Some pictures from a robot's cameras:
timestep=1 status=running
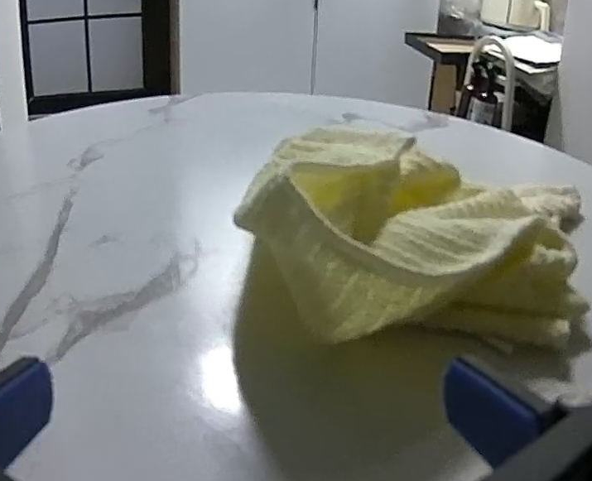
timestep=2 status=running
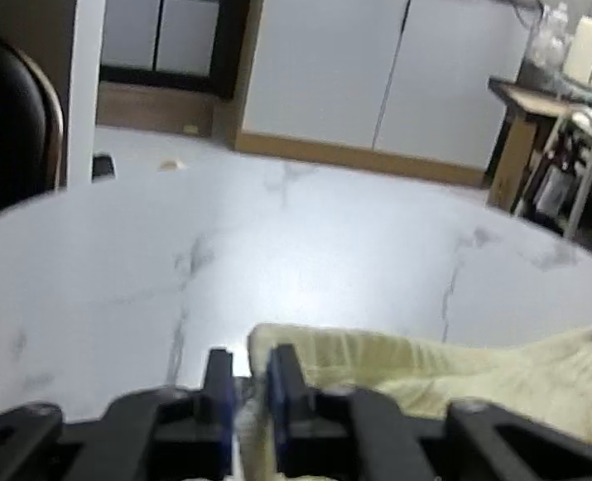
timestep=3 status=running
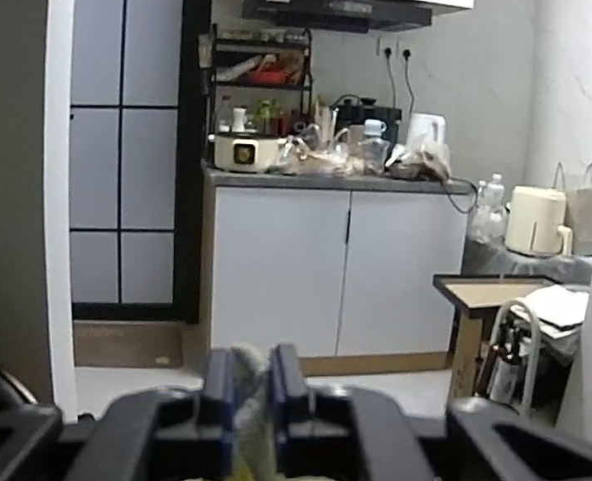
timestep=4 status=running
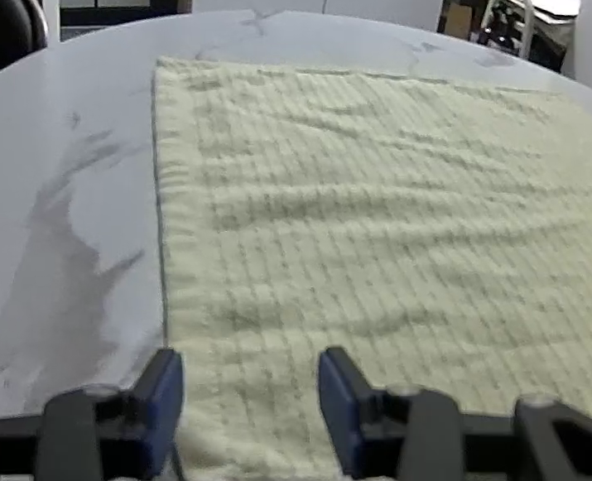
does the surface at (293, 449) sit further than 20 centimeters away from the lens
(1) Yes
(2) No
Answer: 2
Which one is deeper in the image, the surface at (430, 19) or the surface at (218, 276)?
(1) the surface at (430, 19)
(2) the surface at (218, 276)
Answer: 1
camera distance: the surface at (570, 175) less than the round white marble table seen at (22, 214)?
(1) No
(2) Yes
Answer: 1
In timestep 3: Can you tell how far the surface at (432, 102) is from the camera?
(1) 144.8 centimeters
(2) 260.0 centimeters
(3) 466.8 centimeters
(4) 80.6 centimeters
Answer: 2
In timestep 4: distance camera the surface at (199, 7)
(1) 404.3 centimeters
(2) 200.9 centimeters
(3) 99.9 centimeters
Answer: 2
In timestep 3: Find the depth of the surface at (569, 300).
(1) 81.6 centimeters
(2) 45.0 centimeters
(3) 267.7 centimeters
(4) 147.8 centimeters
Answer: 4
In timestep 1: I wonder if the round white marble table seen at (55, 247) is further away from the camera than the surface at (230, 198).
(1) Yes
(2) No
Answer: 2
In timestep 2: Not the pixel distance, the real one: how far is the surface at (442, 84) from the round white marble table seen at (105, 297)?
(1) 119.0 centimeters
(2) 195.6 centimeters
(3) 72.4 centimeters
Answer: 2
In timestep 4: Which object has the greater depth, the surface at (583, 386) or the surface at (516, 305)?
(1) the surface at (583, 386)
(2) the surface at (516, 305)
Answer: 2
